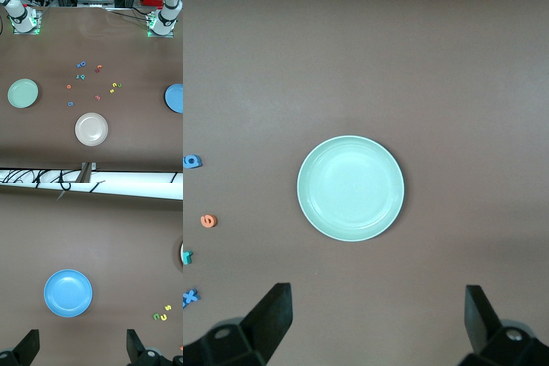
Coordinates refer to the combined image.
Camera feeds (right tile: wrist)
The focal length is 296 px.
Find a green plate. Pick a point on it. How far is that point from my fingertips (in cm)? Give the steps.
Where the fingertips would meet: at (381, 291), depth ≈ 16.4 cm
Green plate: at (350, 188), depth ≈ 56.7 cm
Forward = object depth - fingertip depth = 56.7 - 16.4 = 40.3 cm
Right of the fingertips ≈ -8.6 cm
Down from the fingertips ≈ -5.1 cm
Straight-line distance = √(forward² + right² + down²) = √(40.3² + (-8.6)² + (-5.1)²) = 41.5 cm
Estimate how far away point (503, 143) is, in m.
0.56
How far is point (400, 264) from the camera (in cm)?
58.9
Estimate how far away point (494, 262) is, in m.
0.58
